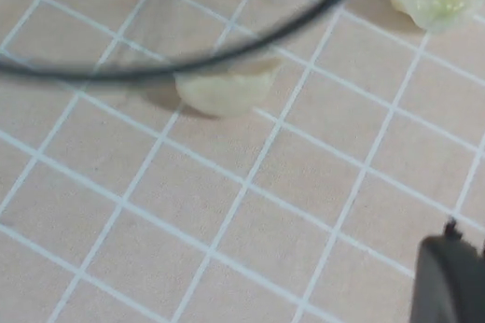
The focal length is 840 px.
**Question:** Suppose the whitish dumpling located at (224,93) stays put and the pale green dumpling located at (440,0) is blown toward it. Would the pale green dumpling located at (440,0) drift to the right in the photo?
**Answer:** no

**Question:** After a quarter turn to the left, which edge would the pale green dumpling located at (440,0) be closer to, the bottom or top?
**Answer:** top

